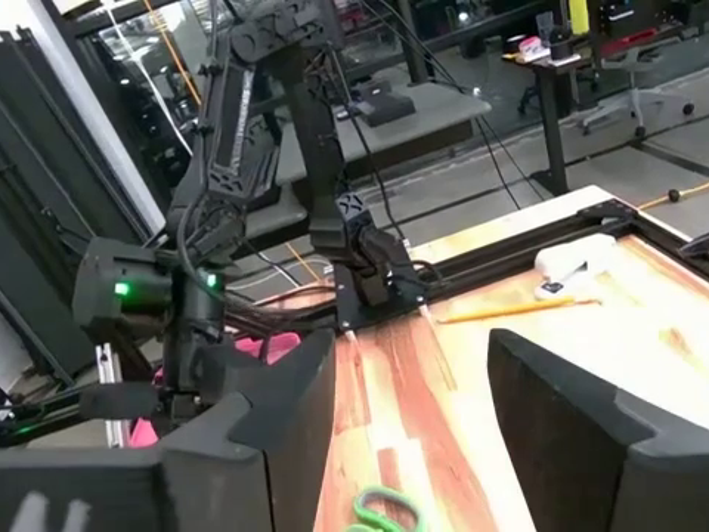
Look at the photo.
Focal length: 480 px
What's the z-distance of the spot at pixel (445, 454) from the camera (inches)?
17.8

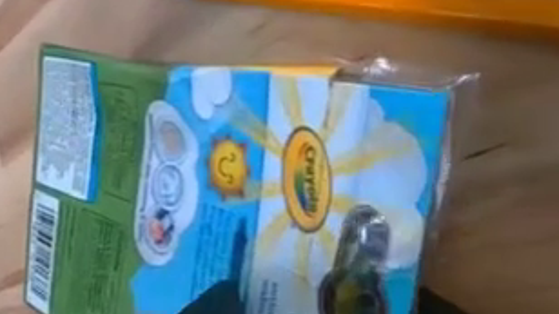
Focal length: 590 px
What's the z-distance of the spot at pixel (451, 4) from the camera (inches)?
4.4

